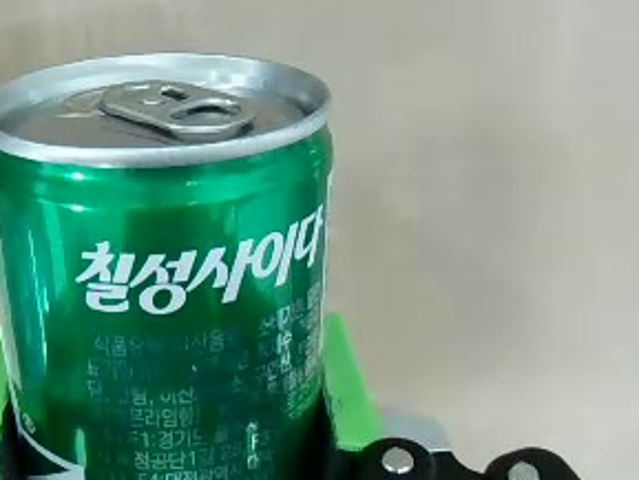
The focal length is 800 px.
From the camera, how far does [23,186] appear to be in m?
0.097

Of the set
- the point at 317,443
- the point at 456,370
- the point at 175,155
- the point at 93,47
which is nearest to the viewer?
the point at 175,155

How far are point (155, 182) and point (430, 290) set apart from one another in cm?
33.8

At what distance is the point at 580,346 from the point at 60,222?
393 mm

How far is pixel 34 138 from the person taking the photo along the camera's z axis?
9.6cm

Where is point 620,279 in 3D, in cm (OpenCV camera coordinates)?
(16.7, 2.5, 42.4)

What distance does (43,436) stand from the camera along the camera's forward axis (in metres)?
0.111

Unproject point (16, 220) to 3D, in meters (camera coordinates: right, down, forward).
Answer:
(-0.039, -0.002, 0.100)

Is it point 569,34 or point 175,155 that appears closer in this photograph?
point 175,155

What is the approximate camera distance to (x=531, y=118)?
1.272ft

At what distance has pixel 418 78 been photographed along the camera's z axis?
378 mm

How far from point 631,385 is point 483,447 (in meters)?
0.095

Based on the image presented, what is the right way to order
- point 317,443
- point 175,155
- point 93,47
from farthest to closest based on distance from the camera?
point 93,47 → point 317,443 → point 175,155

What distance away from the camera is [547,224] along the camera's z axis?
1.345ft

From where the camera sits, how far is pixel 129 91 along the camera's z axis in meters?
0.115

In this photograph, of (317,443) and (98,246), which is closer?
(98,246)

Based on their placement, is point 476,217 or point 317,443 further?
point 476,217

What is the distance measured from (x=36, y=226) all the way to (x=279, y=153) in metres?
0.033

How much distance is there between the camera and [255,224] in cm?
10.2

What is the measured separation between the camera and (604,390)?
0.452 m

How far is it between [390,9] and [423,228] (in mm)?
112

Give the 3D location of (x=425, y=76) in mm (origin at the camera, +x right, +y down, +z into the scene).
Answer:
(52, -77, 378)

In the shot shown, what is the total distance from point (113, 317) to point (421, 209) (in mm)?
314
